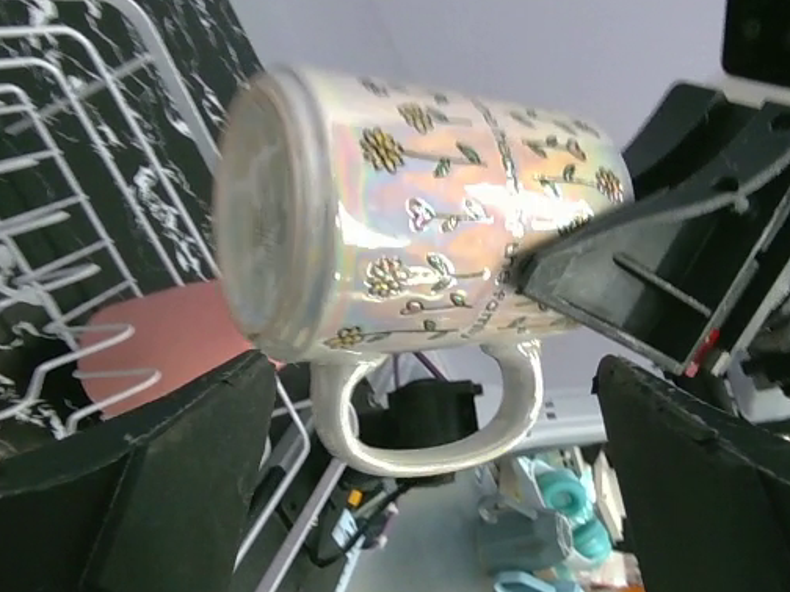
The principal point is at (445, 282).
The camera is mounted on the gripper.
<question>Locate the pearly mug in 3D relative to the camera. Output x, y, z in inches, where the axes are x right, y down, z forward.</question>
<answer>-0.7, -0.8, 6.1</answer>
